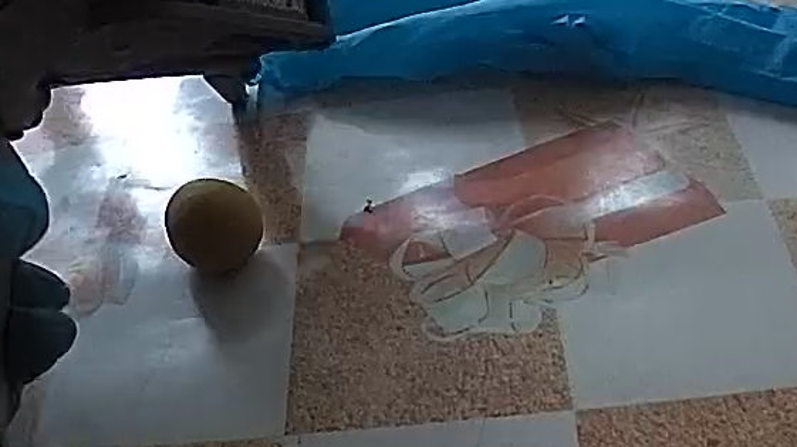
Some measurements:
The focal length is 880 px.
**Question:** The yellowish round fruit at (209, 219) width? Reply in plain English.
**Answer:** I'd put it at 2.6 centimeters.

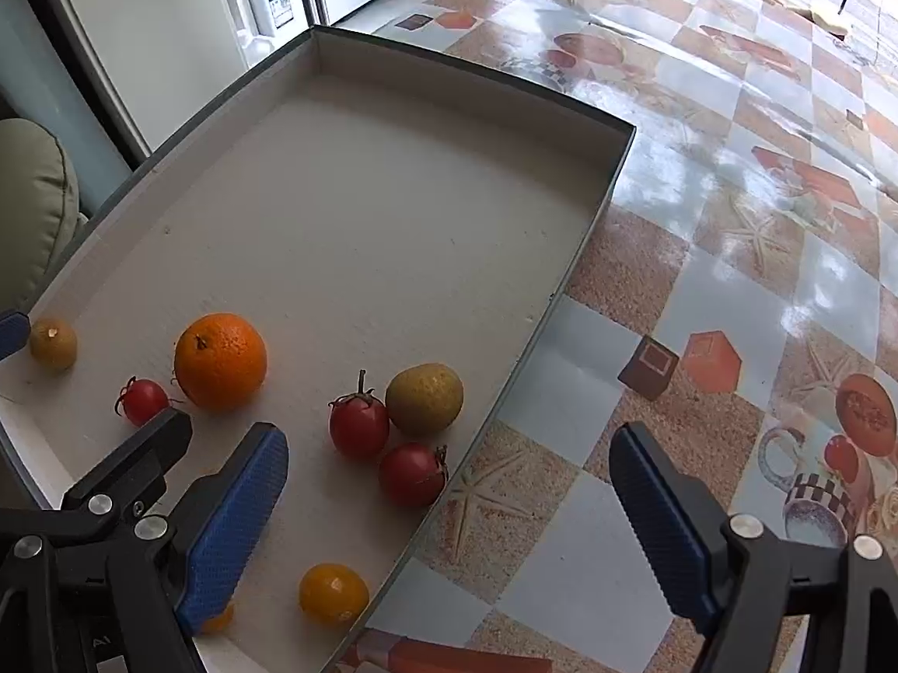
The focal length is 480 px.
**Question:** The brownish-green round fruit at (426, 395) width? Reply in plain English.
**Answer:** I'd put it at 2.7 centimeters.

